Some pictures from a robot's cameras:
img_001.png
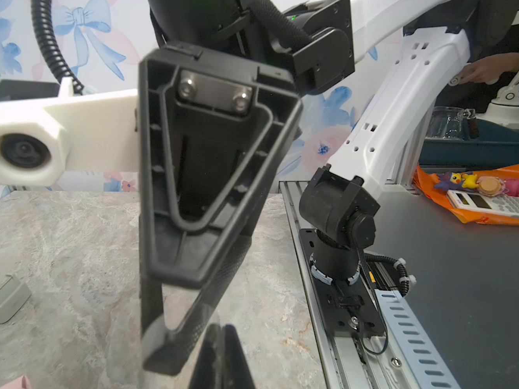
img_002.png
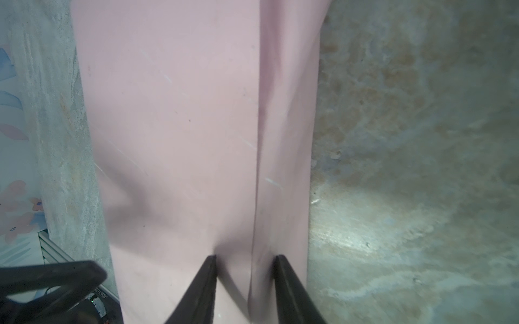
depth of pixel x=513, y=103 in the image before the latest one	41.1 inches
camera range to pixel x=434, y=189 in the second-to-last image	25.5 inches
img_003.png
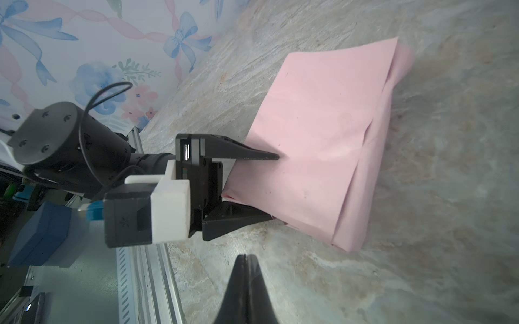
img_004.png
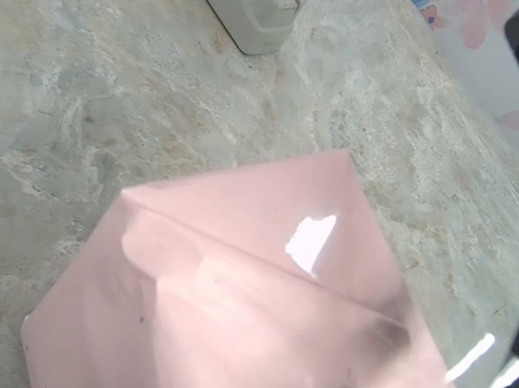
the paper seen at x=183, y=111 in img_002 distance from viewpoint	3.3 inches
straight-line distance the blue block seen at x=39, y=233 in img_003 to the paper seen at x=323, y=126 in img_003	30.9 inches
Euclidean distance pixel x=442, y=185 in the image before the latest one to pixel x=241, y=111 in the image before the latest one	12.5 inches
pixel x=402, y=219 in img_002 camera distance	4.6 inches
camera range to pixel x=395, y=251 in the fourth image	14.2 inches
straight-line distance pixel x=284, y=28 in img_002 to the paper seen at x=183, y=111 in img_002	2.1 inches
